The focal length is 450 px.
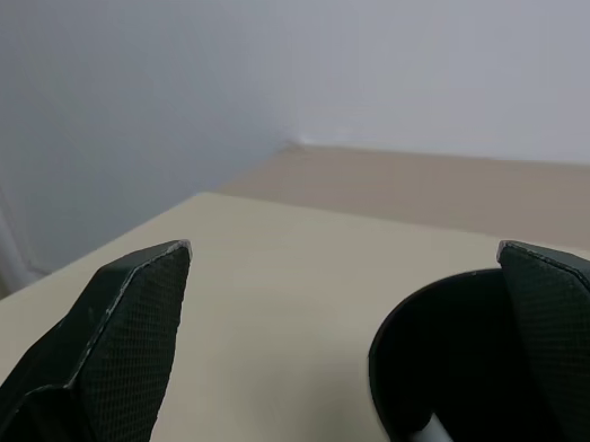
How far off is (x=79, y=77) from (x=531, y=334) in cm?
91.9

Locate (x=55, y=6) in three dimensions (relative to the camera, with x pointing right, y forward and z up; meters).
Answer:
(-0.432, 0.795, 0.389)

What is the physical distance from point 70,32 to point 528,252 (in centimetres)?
91.8

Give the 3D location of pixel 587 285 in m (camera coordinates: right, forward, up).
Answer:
(0.047, 0.069, -0.010)

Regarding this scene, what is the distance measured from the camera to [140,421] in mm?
71

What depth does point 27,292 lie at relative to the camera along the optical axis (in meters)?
0.363

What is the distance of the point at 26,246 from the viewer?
117.3 cm

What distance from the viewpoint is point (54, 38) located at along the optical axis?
822mm

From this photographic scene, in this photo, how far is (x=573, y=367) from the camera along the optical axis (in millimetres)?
72

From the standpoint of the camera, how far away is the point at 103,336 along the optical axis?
0.202ft

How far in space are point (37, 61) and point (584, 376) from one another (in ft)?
3.329

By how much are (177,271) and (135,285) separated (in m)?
0.020

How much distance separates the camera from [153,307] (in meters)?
0.078

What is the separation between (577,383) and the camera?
0.232ft

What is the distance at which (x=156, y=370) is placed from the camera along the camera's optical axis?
3.07 inches

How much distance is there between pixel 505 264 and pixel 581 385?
32mm

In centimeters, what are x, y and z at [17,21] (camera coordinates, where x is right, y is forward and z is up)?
(-53.0, 84.0, 38.1)
